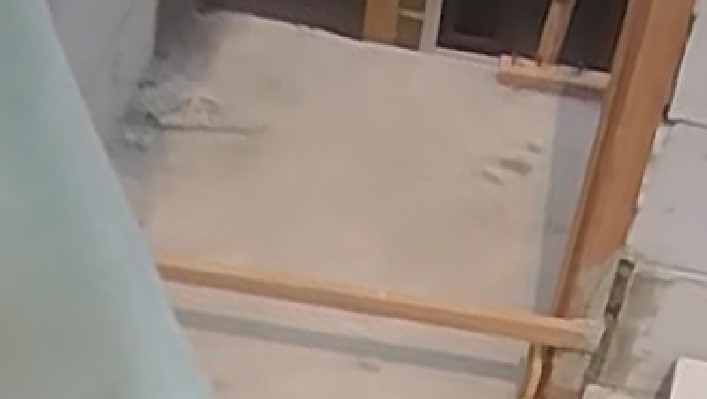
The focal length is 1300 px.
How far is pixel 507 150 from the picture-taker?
7.747ft

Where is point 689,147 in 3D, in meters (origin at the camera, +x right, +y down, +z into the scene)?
(0.369, -0.058, 1.410)

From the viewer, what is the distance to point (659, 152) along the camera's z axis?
55.84 inches

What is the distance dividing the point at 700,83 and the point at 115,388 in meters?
1.183

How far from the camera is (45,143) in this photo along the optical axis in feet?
0.766

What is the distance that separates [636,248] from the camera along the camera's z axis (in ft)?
4.883

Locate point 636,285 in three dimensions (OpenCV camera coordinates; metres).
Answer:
(0.336, 0.102, 1.526)

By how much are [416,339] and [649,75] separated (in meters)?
0.671

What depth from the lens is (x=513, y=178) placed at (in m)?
2.318

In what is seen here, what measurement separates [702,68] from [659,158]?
0.416 ft

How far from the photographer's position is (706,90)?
135.7cm

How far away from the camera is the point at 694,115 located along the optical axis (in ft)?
4.523

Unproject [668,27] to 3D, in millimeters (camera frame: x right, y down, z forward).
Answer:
(330, -180, 1341)

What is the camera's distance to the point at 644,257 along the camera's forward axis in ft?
4.912

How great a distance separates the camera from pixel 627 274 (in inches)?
59.42
